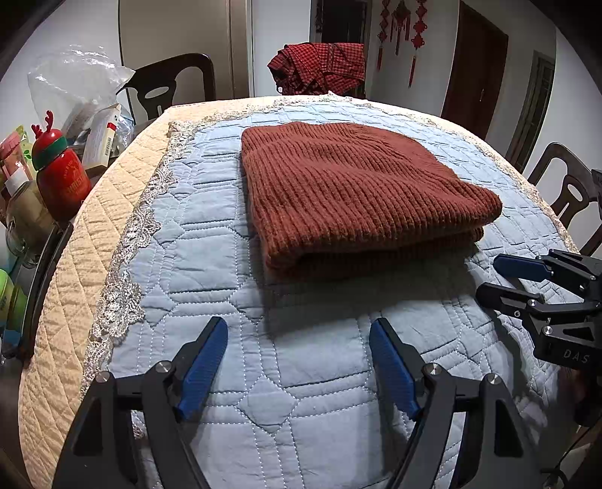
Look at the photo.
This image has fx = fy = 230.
Tell me how far it is between the spot at (136, 344) and the spot at (365, 207). (Unit: mm) Answer in a sentence.

The distance is about 149 millimeters.

camera to the spot at (160, 198) longer than camera to the folded sweater at pixel (354, 196)?

yes

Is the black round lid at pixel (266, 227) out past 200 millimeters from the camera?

I can't answer that: there isn't a black round lid in the photo.

Can you tell how far the spot at (169, 407) is from the camera in mm? Answer in a sentence.

I'd say 52 millimeters.

